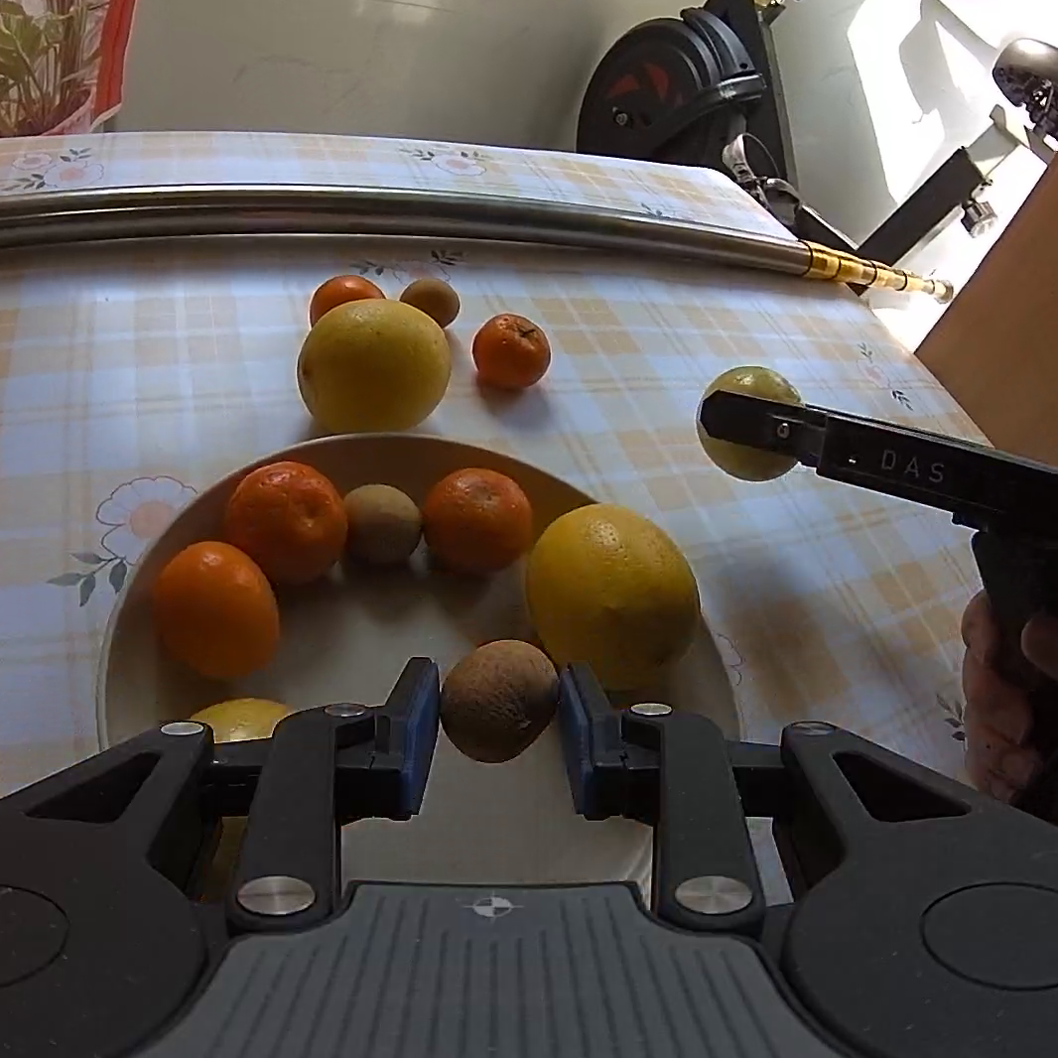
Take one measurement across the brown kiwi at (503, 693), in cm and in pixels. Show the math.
Actual size ≈ 2.4 cm
Edges: (453, 744), (544, 653)
Size in pixels = √((544 - 453)² + (744 - 653)²) = 129 px
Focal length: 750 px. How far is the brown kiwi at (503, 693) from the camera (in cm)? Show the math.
Distance from the camera = focal length × actual size / size in pixels = 750 × 2.4 / 129 = 14.0 cm
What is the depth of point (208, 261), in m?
0.342
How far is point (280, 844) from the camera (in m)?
0.069
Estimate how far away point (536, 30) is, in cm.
136.7
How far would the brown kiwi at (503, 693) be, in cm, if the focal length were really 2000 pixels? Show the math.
Distance from the camera = focal length × actual size / size in pixels = 2000 × 2.4 / 129 = 37.2 cm
